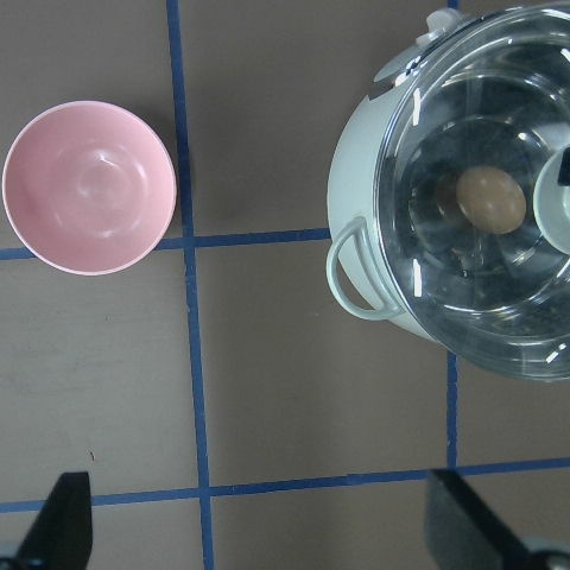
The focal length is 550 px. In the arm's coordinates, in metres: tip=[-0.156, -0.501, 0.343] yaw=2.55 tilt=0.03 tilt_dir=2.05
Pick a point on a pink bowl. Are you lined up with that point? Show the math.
Pink bowl: pixel (88, 172)
Going straight down, the gripper lands at: (215, 304)
Offset right in the picture ≈ -0.107 m
Offset up in the picture ≈ 0.117 m
Picture right, in the arm's axes = (cos(yaw), sin(yaw)) = (cos(2.55), sin(2.55)) = (-0.830, 0.558)
Picture up, in the arm's axes = (-sin(yaw), cos(yaw)) = (-0.558, -0.830)
Move = offset right × picture right + offset up × picture up = -0.107 × (-0.830, 0.558) + 0.117 × (-0.558, -0.830) = (0.024, -0.157) m
New position = tip + move = (-0.156, -0.501) + (0.024, -0.157) = (-0.132, -0.658) m
Distance to move = √(0.024² + (-0.157)²) = 0.159 m
Lined up (within 0.02 m)? 0.159 ≥ 0.02, so no
